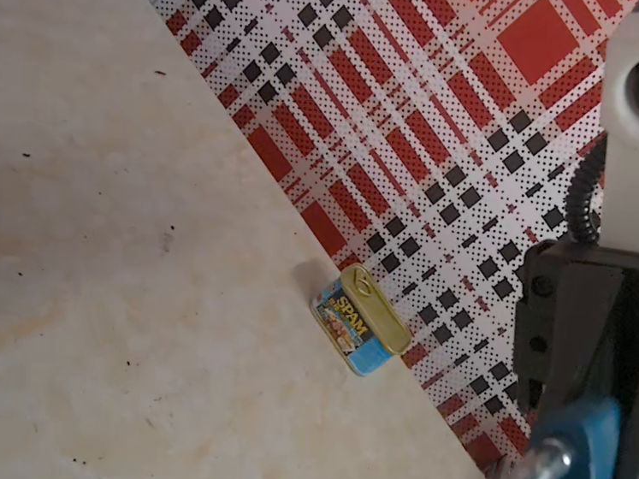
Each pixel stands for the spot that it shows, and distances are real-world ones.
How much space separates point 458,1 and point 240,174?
30.5 cm

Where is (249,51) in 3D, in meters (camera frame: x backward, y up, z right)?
(-0.781, 0.223, -0.077)

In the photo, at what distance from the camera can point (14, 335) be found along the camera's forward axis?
1.373 feet

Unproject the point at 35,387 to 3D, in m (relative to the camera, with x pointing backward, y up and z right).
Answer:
(-0.409, -0.080, -0.155)

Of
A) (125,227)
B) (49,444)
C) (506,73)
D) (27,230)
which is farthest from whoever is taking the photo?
(506,73)

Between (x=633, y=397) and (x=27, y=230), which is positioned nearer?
(x=633, y=397)

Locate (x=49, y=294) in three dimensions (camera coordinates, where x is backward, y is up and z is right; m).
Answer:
(-0.449, -0.032, -0.164)

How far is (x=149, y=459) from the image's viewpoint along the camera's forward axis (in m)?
0.425

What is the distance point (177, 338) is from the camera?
0.496 meters

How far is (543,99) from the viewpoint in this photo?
620 millimetres

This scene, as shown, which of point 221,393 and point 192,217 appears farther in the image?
point 192,217

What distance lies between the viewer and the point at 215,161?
0.661 metres

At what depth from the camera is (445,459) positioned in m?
0.634

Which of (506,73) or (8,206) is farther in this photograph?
(506,73)

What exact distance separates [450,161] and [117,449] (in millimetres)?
439

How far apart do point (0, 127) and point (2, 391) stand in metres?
0.196

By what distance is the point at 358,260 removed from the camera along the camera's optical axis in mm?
771

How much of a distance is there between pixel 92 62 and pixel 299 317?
0.957ft

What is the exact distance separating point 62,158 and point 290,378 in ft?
0.799

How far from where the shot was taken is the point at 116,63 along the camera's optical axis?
641 millimetres

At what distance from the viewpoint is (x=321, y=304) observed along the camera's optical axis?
62.0 centimetres

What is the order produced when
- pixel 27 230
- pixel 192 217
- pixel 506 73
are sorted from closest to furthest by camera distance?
1. pixel 27 230
2. pixel 192 217
3. pixel 506 73

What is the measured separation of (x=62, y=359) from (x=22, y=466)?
2.62 inches
